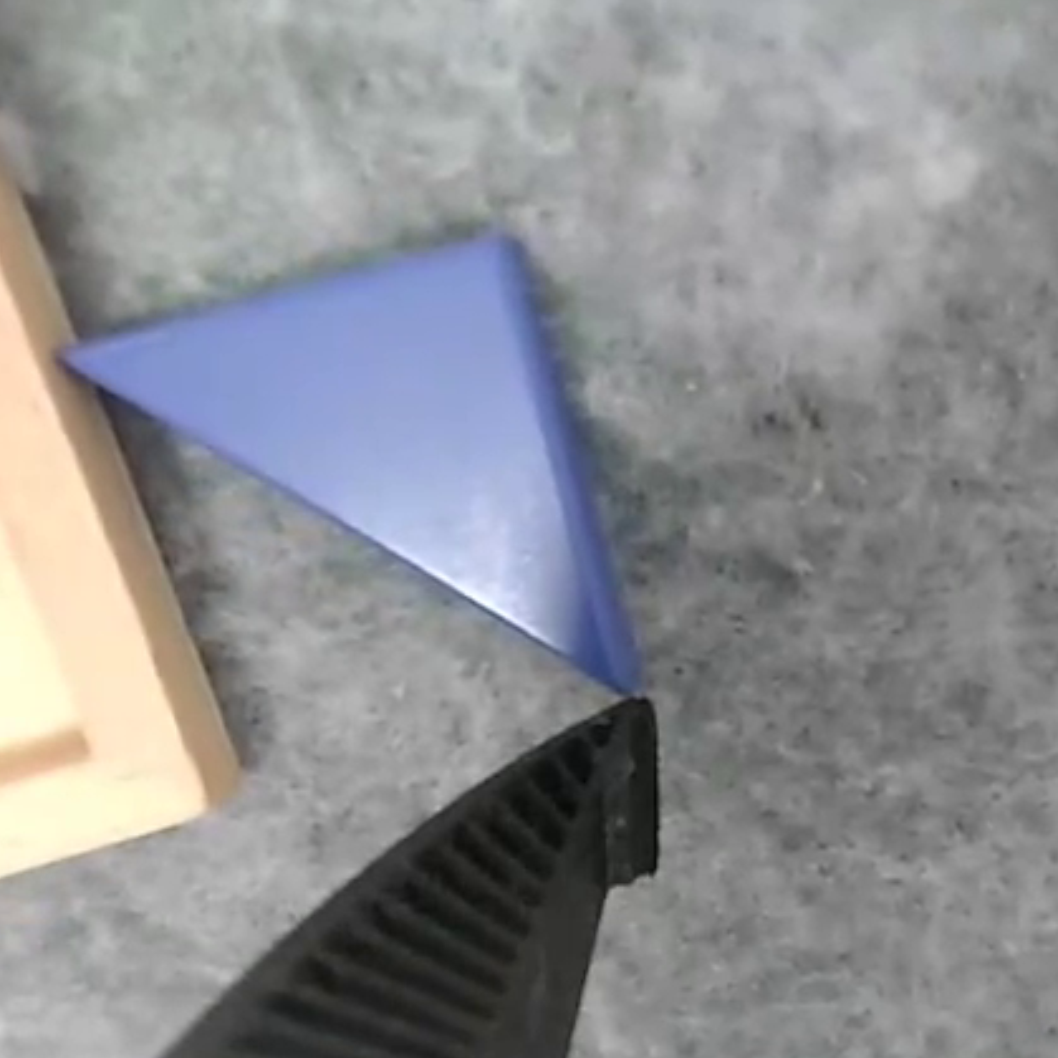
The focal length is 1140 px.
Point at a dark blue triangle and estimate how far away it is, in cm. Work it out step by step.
Pixel: (390, 417)
Endpoints: (349, 526), (514, 246)
Size in pixels = √((514 − 349)² + (526 − 246)²) = 325 px
True size ≈ 3.4 cm
Distance from the camera = focal length × true size / size in pixels = 1140 × 3.4 / 325 = 11.9 cm
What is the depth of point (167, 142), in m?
0.122
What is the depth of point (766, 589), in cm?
13.0
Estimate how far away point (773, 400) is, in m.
0.126
